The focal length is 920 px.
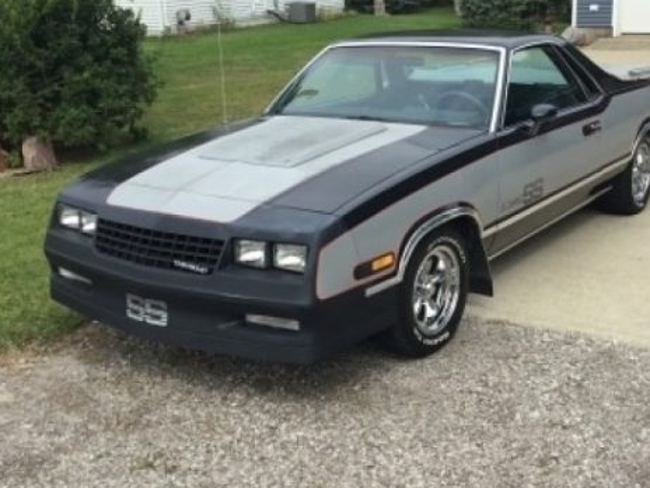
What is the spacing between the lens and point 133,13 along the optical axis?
29.4 ft

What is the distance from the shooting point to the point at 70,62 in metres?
8.22

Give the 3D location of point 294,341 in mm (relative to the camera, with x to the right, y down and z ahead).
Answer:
(-117, 382, 3659)

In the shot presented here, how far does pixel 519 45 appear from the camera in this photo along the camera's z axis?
529cm

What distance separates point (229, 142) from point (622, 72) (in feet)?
10.8

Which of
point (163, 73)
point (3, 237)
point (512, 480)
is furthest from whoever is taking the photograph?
point (163, 73)

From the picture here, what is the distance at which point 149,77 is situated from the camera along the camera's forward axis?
28.6 ft

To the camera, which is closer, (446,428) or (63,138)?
(446,428)

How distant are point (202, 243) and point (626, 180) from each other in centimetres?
373

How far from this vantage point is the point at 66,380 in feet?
14.0

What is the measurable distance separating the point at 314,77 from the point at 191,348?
2246 millimetres

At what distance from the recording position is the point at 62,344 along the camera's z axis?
15.4 feet

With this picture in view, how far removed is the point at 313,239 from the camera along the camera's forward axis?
361cm

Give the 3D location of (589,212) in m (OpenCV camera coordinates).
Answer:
(1.96, -0.23, 6.77)

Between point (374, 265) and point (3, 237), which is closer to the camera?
point (374, 265)

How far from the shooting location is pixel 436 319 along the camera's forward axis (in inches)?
172

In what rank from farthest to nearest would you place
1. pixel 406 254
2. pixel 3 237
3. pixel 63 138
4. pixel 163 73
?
pixel 163 73, pixel 63 138, pixel 3 237, pixel 406 254

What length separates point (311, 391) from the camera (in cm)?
404

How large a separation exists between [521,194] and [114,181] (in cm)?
213

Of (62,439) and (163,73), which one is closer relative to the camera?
(62,439)

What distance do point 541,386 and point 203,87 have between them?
32.9 ft

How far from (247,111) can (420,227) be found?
23.5 ft

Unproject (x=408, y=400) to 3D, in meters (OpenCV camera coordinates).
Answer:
(0.35, 0.66, 3.92)
